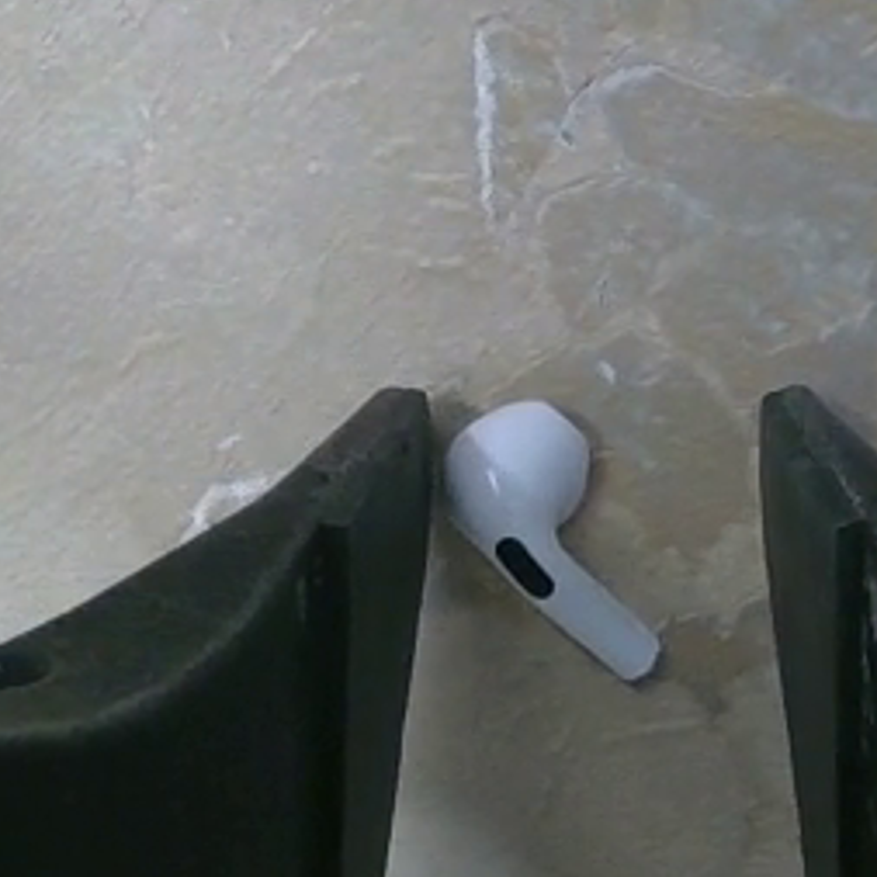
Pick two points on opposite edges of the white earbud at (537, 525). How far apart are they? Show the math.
Physical size ≈ 2.7 cm
Edges: (496, 409), (577, 638)
Size in the image = √((577 - 496)² + (638 - 409)²) = 243 px
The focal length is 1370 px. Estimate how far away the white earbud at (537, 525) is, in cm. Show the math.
Depth = focal length × physical size / size in the image = 1370 × 2.7 / 243 = 15.2 cm
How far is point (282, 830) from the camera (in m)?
0.077
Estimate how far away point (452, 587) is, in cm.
15.4
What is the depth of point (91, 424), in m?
0.155
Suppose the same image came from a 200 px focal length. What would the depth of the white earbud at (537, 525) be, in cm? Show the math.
Depth = focal length × physical size / size in the image = 200 × 2.7 / 243 = 2.2 cm
